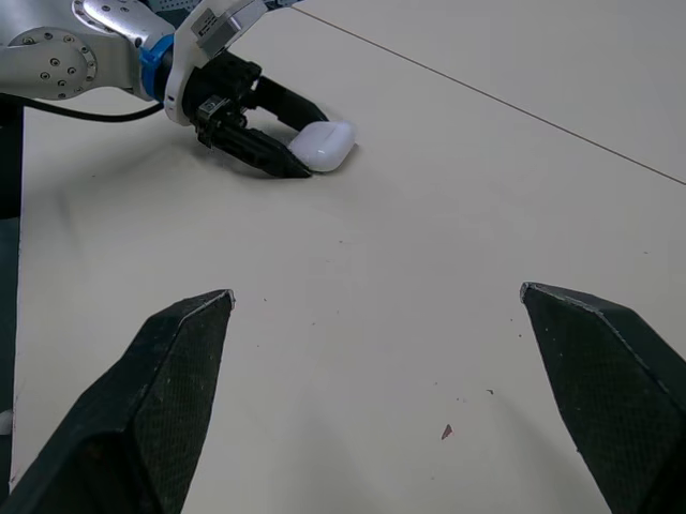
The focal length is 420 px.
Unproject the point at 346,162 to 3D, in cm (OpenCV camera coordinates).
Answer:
(0.1, -7.3, 31.3)

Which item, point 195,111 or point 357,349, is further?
point 195,111

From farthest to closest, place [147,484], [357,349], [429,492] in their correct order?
[357,349] > [429,492] > [147,484]

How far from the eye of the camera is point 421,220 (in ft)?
0.844

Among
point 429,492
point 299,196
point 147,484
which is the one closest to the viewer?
point 147,484

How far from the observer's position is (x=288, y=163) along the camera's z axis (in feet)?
0.987

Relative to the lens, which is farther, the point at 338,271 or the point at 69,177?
the point at 69,177

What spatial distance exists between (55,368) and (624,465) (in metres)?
0.242

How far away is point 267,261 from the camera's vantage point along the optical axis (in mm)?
246

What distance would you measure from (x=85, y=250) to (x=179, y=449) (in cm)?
25.3

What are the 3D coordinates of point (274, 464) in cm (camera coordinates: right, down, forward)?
(-2.7, 8.0, 16.2)

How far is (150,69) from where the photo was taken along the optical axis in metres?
0.290

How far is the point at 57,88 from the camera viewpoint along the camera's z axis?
0.278m

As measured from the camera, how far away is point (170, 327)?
0.237 ft

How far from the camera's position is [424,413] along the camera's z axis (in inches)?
6.69

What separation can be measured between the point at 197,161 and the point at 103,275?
0.125 meters

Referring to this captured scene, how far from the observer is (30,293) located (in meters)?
0.251

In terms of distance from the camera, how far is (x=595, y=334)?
0.245ft

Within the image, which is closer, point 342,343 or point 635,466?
point 635,466

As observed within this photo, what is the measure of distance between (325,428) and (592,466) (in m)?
0.115

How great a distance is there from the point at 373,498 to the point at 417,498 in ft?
0.052

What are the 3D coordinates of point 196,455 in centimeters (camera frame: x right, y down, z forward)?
(-2.8, 3.7, 7.8)

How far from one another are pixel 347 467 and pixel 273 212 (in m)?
0.172
